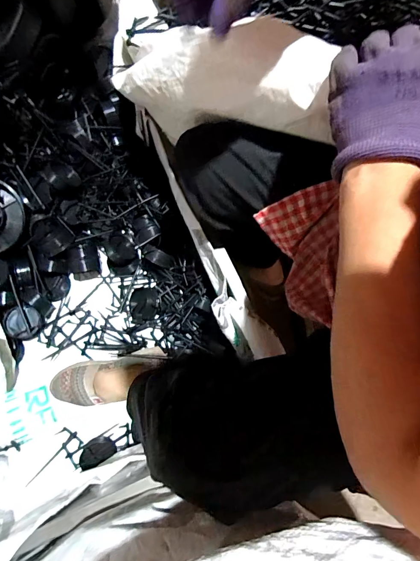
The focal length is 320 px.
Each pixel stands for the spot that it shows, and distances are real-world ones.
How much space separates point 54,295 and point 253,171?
1.673ft

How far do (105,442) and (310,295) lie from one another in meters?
0.508

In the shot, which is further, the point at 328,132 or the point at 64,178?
the point at 64,178

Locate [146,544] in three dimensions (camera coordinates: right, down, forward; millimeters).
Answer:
(-67, 277, 339)

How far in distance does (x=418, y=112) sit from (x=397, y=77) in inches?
1.14

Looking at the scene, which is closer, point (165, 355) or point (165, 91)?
point (165, 91)

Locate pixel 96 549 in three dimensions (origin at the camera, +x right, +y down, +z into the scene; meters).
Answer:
(-0.128, 0.303, 0.364)

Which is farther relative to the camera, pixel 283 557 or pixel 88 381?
pixel 88 381

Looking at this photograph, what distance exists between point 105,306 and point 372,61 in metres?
0.597

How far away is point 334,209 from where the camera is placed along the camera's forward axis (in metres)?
0.380

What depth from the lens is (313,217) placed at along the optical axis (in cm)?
38.9

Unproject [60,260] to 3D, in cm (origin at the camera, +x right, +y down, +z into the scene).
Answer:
(-31.2, -4.1, 66.6)

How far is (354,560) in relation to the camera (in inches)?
9.30

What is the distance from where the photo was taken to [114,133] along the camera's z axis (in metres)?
0.690

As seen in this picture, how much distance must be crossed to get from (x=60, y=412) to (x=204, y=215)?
0.484 metres

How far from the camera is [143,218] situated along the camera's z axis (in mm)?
671

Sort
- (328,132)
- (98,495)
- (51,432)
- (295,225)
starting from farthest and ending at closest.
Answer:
(51,432) → (98,495) → (295,225) → (328,132)

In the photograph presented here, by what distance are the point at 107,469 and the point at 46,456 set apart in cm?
14.5

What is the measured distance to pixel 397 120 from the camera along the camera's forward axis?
22.2 centimetres

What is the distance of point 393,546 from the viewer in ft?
0.814

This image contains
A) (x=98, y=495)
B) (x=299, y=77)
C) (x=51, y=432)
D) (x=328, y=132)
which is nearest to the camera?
(x=299, y=77)

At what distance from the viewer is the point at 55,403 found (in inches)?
24.81

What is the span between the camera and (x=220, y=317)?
0.512 meters
